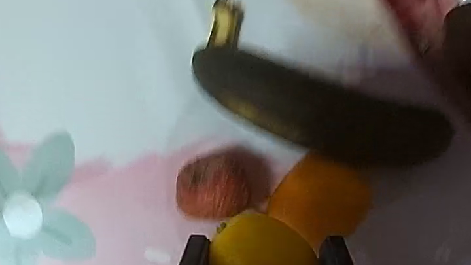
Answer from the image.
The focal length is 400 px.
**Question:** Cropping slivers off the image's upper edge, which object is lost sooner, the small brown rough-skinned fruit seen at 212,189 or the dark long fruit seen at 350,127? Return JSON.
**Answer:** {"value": "the dark long fruit"}

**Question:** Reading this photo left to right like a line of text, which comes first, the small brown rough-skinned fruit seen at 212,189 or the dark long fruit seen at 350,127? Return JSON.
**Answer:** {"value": "the small brown rough-skinned fruit"}

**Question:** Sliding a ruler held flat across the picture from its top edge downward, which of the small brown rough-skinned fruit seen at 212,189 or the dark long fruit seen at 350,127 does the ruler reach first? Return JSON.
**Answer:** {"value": "the dark long fruit"}

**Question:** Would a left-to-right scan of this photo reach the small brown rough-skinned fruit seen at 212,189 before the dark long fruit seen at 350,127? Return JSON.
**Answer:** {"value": "yes"}

